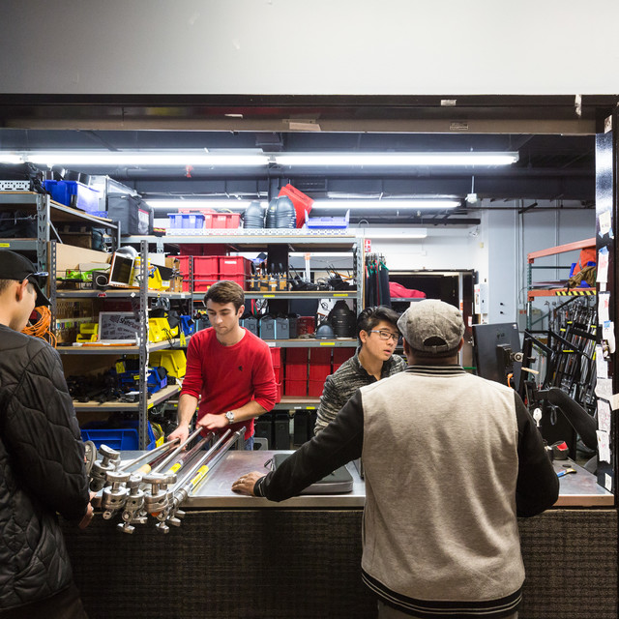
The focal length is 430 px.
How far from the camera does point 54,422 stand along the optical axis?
131 cm

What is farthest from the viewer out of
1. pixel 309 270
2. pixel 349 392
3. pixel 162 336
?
pixel 309 270

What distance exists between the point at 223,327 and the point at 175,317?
2.59 metres

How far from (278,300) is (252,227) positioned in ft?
3.47

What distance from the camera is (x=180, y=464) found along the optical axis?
1.85 meters

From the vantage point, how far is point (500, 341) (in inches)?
92.4

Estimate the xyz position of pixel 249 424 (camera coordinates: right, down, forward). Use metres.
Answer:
(-0.45, 0.86, 3.23)

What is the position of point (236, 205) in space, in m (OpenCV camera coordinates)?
(-1.50, -2.14, 8.88)

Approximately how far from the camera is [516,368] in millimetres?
2410

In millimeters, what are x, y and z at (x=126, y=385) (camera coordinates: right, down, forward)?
(-1882, 780, 4434)

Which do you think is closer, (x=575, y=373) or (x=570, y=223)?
(x=575, y=373)

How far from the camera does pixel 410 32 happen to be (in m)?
1.71

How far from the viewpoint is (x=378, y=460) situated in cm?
128

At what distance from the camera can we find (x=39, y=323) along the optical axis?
366 centimetres

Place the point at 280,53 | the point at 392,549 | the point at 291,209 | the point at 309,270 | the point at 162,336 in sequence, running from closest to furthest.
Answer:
the point at 392,549 → the point at 280,53 → the point at 162,336 → the point at 291,209 → the point at 309,270

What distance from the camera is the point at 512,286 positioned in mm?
10523

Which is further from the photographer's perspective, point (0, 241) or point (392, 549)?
point (0, 241)

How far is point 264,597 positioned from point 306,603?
0.17 metres

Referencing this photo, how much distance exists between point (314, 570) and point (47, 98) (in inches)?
85.7

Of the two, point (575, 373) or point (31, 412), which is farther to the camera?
point (575, 373)

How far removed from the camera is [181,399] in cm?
290

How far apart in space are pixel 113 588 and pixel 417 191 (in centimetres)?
826

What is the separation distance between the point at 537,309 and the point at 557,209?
2.52m
